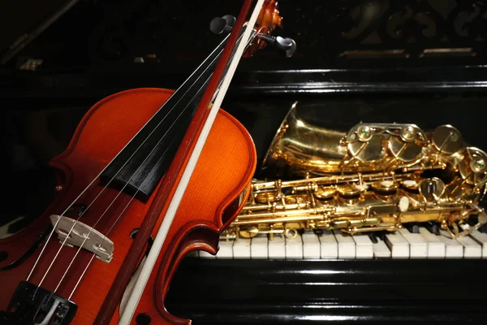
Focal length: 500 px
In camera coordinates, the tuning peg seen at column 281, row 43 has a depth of 48 cm.
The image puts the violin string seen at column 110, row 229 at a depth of 39 cm.
